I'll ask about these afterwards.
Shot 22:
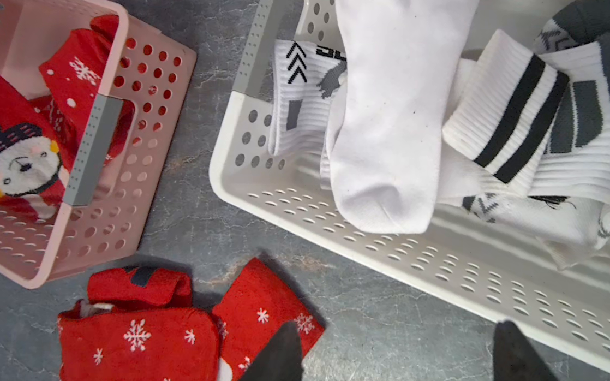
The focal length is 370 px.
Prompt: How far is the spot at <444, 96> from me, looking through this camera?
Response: 0.196 meters

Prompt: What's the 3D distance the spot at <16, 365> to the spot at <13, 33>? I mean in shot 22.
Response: 0.331 meters

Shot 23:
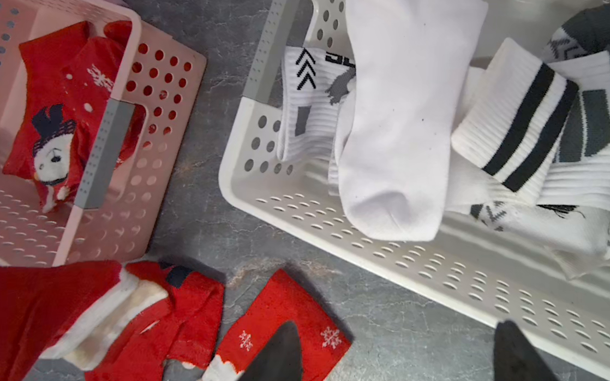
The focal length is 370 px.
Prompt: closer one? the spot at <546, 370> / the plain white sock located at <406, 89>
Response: the spot at <546, 370>

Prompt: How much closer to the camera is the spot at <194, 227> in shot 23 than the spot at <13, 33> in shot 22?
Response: 0.106 meters

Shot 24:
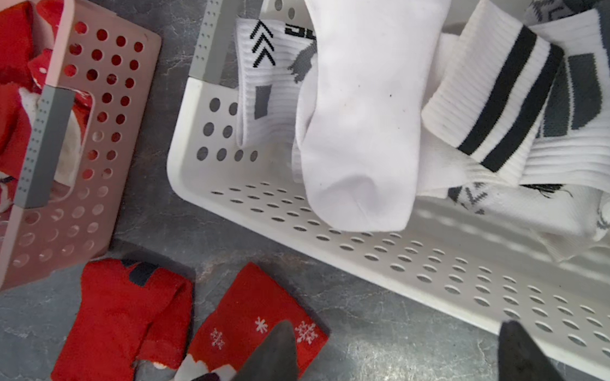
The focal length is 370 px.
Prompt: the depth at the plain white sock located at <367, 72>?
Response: 0.193 meters

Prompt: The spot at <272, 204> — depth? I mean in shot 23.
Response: 0.263 meters

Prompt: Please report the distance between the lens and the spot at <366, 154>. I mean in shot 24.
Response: 0.191 meters

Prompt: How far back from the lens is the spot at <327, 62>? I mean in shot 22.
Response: 0.274 meters

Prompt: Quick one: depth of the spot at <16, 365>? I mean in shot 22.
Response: 0.478 meters

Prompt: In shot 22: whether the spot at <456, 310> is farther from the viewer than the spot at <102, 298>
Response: no

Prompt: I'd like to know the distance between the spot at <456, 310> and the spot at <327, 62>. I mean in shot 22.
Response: 0.198 meters

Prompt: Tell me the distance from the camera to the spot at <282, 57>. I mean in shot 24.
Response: 0.249 meters

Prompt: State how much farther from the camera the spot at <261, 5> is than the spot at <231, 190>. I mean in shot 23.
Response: 0.092 meters

